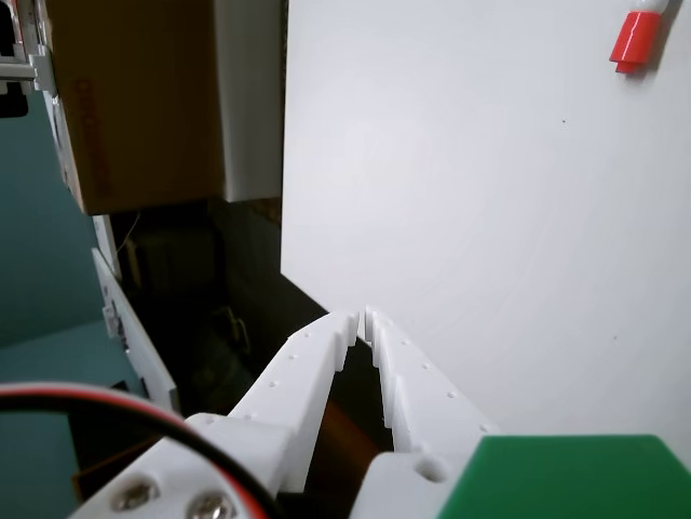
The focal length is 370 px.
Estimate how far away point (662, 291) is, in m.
0.214
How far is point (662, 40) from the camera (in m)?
0.187
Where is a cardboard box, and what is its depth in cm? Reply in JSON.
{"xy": [133, 110], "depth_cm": 61.9}
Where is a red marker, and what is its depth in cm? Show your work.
Pixel: (637, 37)
Edges: (622, 27), (654, 40)
Span in pixels = sqrt((654 - 622)^2 + (40 - 27)^2) = 35 px
Physical span ≈ 1.7 cm
Distance = focal length * physical span / span in pixels = 370 * 1.7 / 35 = 18.0 cm
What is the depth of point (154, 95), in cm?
62.7
